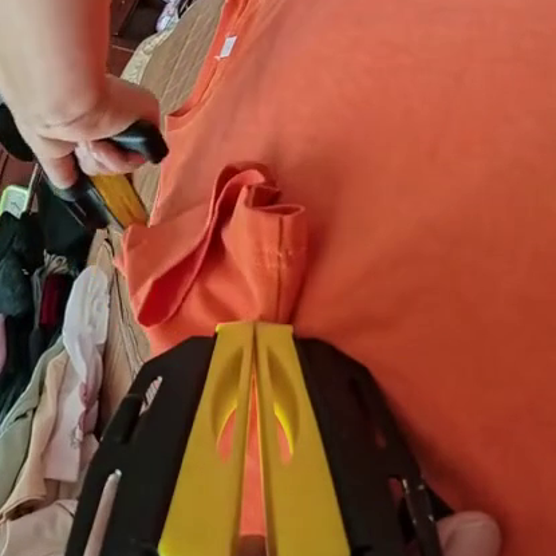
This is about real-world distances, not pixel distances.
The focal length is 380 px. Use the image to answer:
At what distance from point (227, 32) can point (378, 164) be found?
52.0 centimetres

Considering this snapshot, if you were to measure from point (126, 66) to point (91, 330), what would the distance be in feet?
5.94

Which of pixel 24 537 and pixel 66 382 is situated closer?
pixel 24 537

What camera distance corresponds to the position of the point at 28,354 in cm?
132.7

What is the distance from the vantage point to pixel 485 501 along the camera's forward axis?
0.307 ft

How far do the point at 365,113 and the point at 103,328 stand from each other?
677mm

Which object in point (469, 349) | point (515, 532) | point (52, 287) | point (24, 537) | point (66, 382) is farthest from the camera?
point (52, 287)

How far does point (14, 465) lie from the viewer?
46.7 centimetres

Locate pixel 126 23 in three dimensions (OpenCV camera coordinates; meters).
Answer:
(-0.865, -1.566, 1.928)

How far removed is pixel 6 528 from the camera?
1.140 feet

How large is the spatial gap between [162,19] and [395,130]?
2.24m

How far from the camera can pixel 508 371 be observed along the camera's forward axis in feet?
0.35

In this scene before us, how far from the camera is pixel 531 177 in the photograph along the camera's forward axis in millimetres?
118

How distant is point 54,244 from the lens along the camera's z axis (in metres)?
1.59

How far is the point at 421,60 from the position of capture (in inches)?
7.17

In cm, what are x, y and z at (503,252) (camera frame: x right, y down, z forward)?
(7.9, -1.1, 12.1)

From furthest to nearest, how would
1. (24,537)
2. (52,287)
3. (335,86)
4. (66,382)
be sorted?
1. (52,287)
2. (66,382)
3. (24,537)
4. (335,86)

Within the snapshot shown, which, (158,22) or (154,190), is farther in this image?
(158,22)

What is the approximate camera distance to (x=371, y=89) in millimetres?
212

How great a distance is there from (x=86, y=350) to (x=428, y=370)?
2.177ft

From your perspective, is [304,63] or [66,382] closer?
[304,63]

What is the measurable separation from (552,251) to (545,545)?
89 millimetres

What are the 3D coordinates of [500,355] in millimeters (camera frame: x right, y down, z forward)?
(73, 23, 110)
